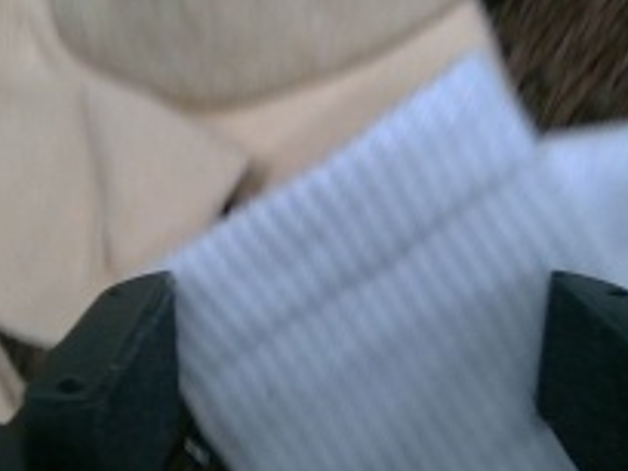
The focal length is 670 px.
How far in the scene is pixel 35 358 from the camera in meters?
0.115

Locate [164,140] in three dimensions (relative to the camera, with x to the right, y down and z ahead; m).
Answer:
(-0.026, -0.017, 0.117)

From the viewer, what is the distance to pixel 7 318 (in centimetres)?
11.5

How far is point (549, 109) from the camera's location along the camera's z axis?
134mm

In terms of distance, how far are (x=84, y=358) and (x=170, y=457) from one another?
0.047m

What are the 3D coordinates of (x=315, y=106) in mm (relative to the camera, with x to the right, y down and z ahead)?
(0, -23, 119)

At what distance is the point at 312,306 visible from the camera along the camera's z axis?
9.4 cm

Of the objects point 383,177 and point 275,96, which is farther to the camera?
point 275,96

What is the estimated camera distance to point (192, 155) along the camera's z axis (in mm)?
116

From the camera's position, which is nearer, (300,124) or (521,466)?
(521,466)

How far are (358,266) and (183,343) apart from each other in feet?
0.088

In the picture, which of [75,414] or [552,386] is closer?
[75,414]

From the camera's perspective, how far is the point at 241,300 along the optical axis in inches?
3.67

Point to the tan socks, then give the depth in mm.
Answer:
[20,192], 122 mm

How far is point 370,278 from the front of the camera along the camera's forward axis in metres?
0.095

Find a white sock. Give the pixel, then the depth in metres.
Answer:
[438,423], 0.092 metres

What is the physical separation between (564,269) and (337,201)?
3.4 centimetres

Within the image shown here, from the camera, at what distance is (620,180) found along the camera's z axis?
0.099 metres
